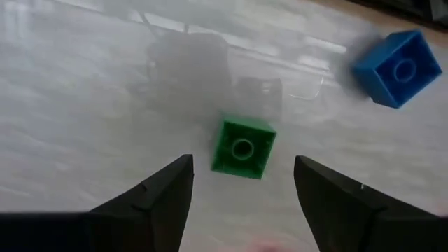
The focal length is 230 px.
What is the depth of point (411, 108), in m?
0.16
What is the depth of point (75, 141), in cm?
15.1
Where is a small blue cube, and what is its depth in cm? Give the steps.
Pixel: (397, 59)
Opposite edges: (378, 42), (416, 93)
Apparent span = sqrt((416 - 378)^2 + (93 - 42)^2) = 64 px
Real span ≈ 3.8 cm
Distance from the camera = focal length * real span / apparent span = 230 * 3.8 / 64 = 13.7 cm
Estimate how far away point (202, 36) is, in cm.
13.8
